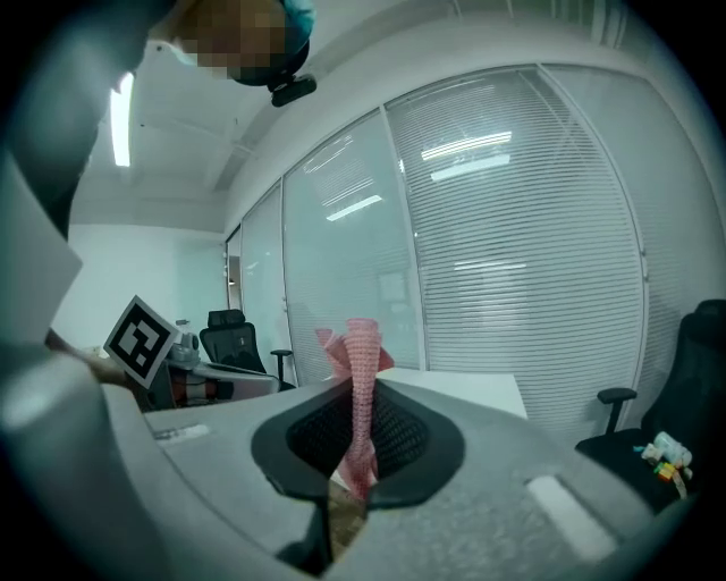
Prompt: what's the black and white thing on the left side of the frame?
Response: a square fiducial marker

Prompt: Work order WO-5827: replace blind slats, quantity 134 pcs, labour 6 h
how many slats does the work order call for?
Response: The work order calls for 134 pcs.

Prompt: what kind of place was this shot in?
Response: an office room

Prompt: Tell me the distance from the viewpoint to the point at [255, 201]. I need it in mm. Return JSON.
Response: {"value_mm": 1715}

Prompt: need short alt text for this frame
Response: Fisheye gripper view of a pink textured cloth held up in front of glass partitions with blinds.

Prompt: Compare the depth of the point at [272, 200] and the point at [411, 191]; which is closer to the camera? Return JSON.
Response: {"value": "point at [411, 191]"}

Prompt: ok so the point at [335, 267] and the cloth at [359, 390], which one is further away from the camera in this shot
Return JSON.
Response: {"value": "point at [335, 267]"}

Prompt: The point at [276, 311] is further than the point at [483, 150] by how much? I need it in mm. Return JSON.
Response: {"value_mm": 907}

